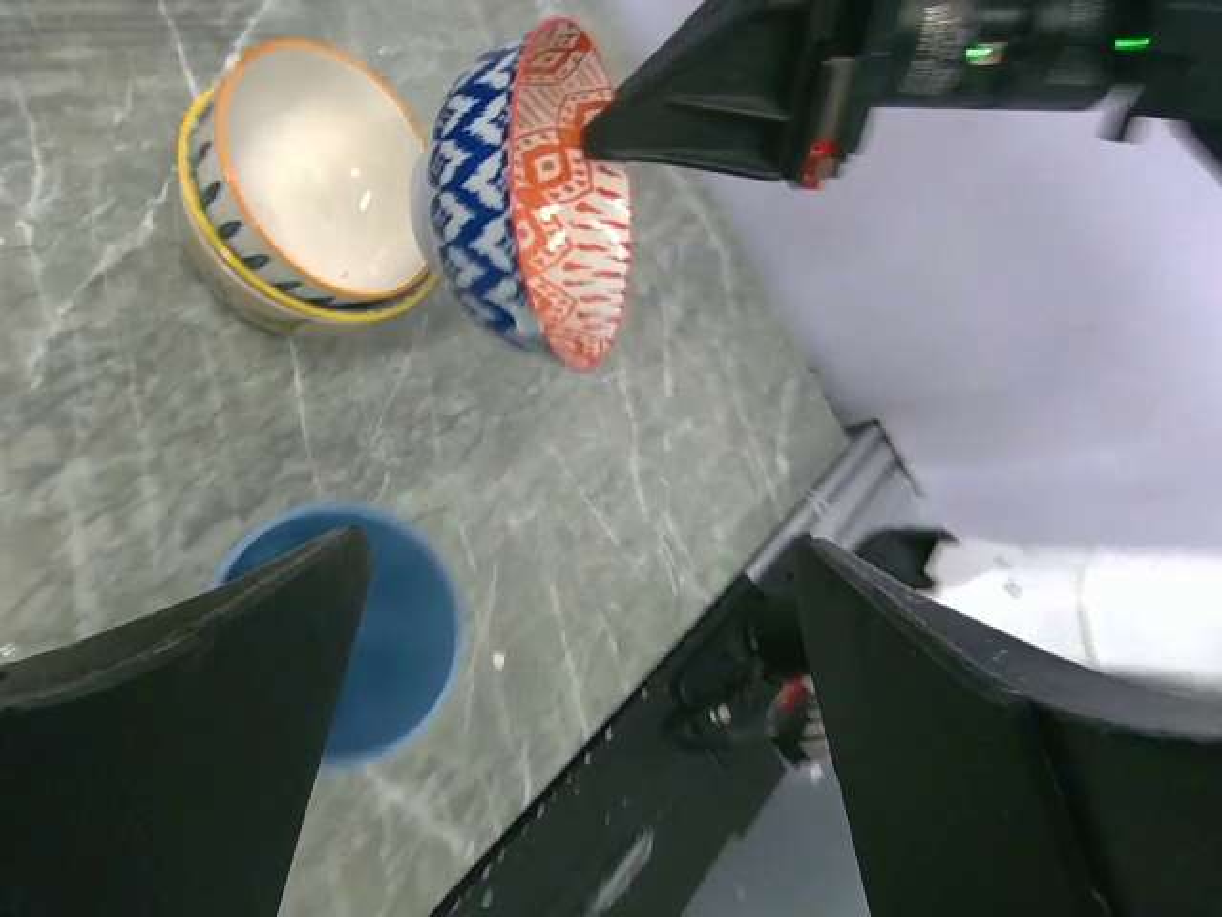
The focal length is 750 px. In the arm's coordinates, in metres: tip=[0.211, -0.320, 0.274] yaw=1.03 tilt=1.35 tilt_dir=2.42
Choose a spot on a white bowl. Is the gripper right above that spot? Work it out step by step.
White bowl: at (308, 148)
Where the gripper would land: (237, 673)
Gap right in the image: about -0.035 m (measured parallel to the ground, though from here the point appears right of the landing spot)
Gap up in the image: about 0.226 m
Image right, in the arm's axes = (cos(yaw), sin(yaw)) = (cos(1.03), sin(1.03)) = (0.515, 0.857)
Image up, in the arm's axes = (-sin(yaw), cos(yaw)) = (-0.857, 0.515)
Move = gap right * image right + gap up * image up = -0.035 * (0.515, 0.857) + 0.226 * (-0.857, 0.515) = (-0.212, 0.086) m
Target = tip + move = (0.211, -0.320) + (-0.212, 0.086) = (-0.001, -0.234) m
Distance to move = sqrt((-0.212)^2 + 0.086^2) = 0.229 m
Lined up (within 0.02 m)? 0.229 >= 0.02, so no
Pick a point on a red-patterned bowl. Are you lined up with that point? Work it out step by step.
Red-patterned bowl: at (541, 249)
Where the gripper would land: (237, 673)
Gap right in the image: about 0.042 m
Gap up in the image: about 0.155 m
Image right, in the arm's axes = (cos(yaw), sin(yaw)) = (cos(1.03), sin(1.03)) = (0.515, 0.857)
Image up, in the arm's axes = (-sin(yaw), cos(yaw)) = (-0.857, 0.515)
Move = gap right * image right + gap up * image up = 0.042 * (0.515, 0.857) + 0.155 * (-0.857, 0.515) = (-0.111, 0.116) m
Target = tip + move = (0.211, -0.320) + (-0.111, 0.116) = (0.100, -0.204) m
Distance to move = sqrt((-0.111)^2 + 0.116^2) = 0.161 m
Lined up (within 0.02 m)? 0.161 >= 0.02, so no
